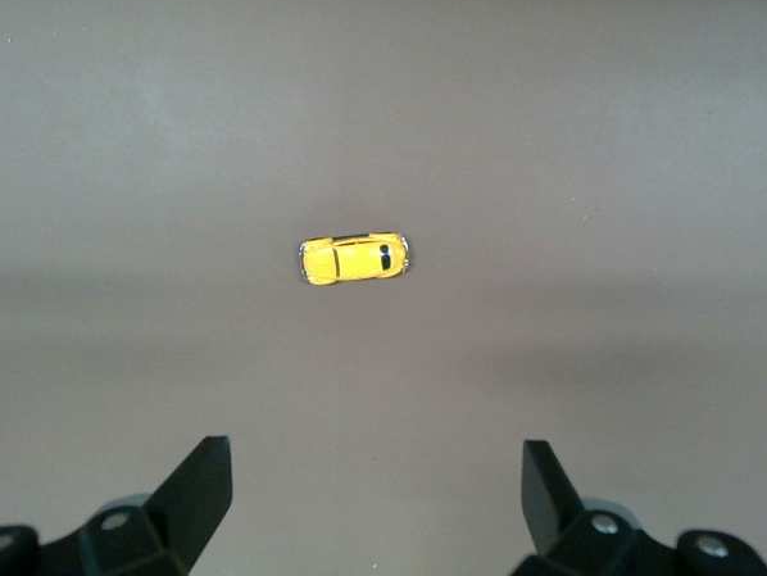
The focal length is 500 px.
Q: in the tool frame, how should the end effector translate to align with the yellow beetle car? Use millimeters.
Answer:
left 36, up 35
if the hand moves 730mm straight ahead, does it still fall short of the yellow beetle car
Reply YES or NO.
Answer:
NO
